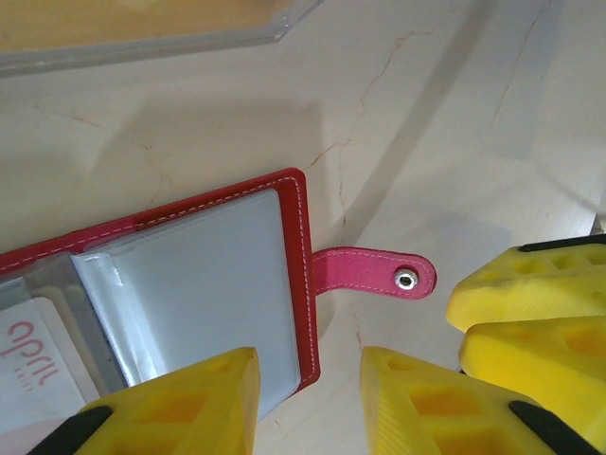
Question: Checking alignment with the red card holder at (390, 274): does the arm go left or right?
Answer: Going by the photo, right.

